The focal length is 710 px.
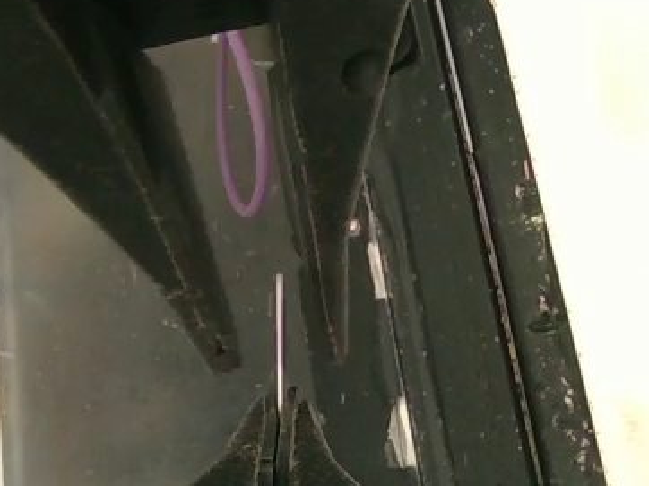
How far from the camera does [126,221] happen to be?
126 millimetres

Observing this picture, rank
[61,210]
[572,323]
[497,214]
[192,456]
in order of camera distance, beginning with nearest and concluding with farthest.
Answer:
[572,323] < [497,214] < [192,456] < [61,210]

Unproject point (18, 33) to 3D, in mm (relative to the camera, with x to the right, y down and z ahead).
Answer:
(-38, -26, 89)

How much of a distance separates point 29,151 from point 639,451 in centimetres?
29.6

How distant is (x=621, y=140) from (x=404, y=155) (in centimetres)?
12.2

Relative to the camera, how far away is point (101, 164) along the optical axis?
0.377 feet

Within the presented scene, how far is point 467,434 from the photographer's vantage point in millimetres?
365

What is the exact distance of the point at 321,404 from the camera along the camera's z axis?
0.421m

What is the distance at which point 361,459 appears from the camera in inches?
15.61

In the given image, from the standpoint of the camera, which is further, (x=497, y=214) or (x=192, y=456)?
(x=192, y=456)

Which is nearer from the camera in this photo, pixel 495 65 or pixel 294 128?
pixel 294 128

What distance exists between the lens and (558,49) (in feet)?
1.224

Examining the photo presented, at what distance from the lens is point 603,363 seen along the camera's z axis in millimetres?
328

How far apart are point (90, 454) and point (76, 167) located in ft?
1.645

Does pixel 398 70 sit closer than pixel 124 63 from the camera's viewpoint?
No

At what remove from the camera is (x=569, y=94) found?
0.365 meters

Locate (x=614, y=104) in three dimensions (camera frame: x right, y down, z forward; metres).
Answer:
(0.140, -0.066, 0.351)

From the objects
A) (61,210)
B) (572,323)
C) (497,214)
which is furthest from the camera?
(61,210)

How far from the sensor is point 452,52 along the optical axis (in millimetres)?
416

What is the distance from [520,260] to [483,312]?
3.3 cm

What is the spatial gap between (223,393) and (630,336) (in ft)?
0.872

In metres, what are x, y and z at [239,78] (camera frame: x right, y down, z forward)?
(-0.061, -0.117, 0.517)

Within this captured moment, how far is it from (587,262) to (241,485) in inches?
11.31
